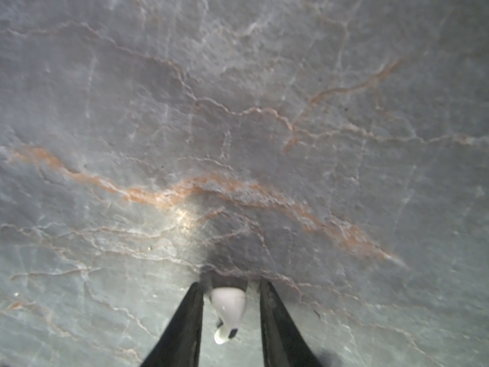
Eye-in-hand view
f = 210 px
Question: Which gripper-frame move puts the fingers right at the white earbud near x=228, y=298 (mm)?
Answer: Left by 1 millimetre, then down by 1 millimetre, then back by 1 millimetre.

